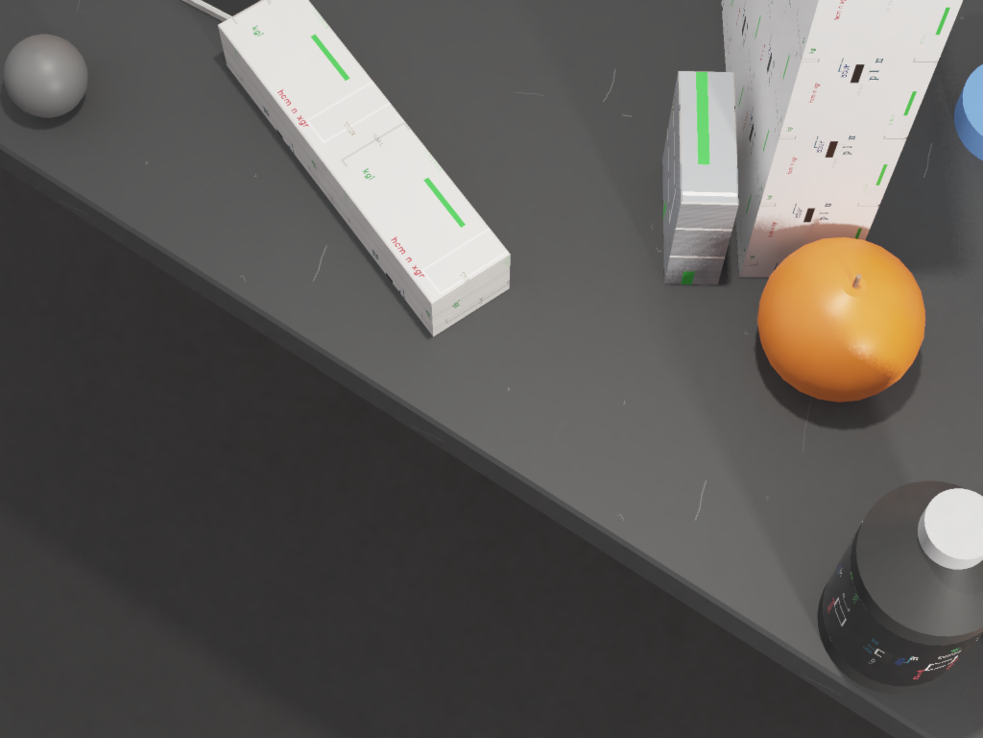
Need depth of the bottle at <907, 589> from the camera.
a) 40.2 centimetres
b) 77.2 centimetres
b
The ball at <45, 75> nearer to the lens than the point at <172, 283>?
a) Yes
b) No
a
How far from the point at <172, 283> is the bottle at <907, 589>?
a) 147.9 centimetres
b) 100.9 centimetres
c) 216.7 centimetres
b
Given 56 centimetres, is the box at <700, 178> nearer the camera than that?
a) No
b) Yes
a
